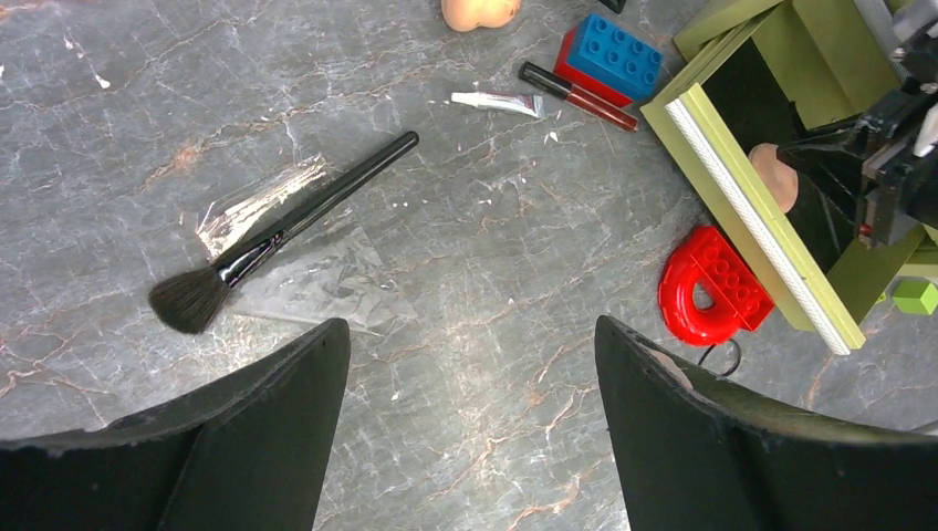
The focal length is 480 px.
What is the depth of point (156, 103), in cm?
27.9
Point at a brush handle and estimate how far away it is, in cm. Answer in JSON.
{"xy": [246, 257], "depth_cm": 28.9}
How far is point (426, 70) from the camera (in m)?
0.328
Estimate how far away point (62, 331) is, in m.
0.268
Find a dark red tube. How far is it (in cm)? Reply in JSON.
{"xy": [545, 80], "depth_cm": 34.4}
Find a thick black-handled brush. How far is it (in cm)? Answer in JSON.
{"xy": [187, 298], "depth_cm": 27.4}
